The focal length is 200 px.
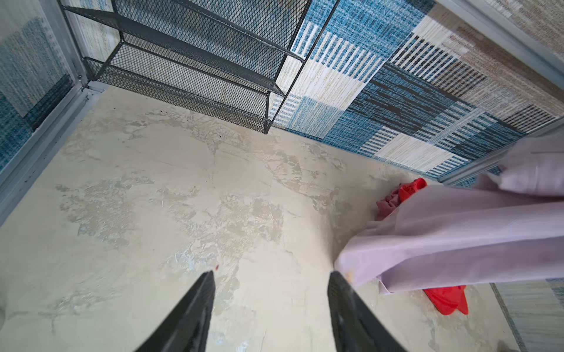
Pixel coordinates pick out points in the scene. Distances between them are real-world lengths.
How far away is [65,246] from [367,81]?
650mm

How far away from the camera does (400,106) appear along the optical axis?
54.1 cm

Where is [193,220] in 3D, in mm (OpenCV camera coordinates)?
(-149, 86, 369)

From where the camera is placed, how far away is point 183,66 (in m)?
0.436

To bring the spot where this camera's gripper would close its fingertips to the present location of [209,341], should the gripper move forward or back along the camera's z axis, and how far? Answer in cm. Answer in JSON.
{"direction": "forward", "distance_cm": 20.1}

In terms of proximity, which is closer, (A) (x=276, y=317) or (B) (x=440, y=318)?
(A) (x=276, y=317)

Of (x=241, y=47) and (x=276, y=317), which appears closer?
(x=276, y=317)

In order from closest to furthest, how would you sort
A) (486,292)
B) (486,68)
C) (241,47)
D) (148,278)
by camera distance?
(148,278), (241,47), (486,68), (486,292)

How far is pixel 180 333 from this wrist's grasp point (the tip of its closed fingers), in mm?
43

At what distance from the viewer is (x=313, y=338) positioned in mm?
347

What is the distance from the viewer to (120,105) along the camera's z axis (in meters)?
0.429

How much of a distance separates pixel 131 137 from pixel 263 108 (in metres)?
0.282

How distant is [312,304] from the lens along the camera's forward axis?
0.373m

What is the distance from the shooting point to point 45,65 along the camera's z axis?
0.377 meters

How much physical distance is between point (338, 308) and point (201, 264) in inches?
12.37

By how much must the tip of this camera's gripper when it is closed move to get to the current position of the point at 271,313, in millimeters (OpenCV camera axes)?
(-1, 180, 248)

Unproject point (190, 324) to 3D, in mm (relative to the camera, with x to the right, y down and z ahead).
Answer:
(-28, 50, 69)

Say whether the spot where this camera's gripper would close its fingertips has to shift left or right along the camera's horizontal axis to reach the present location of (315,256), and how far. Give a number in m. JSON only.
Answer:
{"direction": "right", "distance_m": 0.092}

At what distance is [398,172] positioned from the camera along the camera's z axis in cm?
68.9

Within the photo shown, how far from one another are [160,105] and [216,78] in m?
0.147

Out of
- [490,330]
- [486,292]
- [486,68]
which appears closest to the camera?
[486,68]

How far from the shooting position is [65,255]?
0.283m

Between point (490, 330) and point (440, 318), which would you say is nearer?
point (440, 318)

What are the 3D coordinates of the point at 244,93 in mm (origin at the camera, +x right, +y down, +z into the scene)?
(-67, -172, 468)

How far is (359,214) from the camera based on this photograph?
528 millimetres

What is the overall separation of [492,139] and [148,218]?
38.26 inches

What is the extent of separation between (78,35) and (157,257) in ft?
1.419
